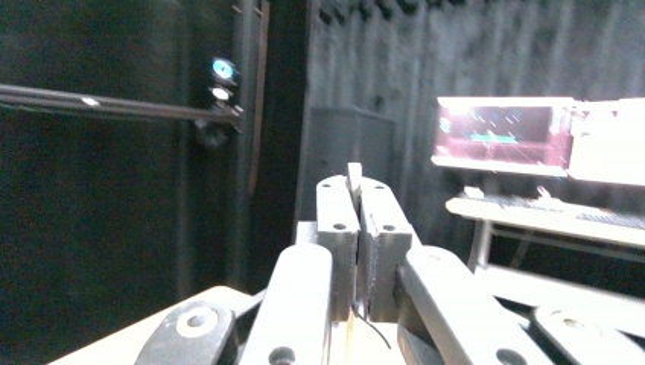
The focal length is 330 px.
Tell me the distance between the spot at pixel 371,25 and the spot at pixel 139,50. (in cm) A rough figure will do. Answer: approx. 155cm
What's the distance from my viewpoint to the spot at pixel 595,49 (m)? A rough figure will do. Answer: approx. 1.61m
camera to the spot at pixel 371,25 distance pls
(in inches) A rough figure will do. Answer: approx. 87in
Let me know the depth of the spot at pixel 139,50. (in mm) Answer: approx. 1162mm
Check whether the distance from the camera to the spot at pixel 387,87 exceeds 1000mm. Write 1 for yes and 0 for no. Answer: 1
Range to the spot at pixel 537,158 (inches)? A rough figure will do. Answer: approx. 62in
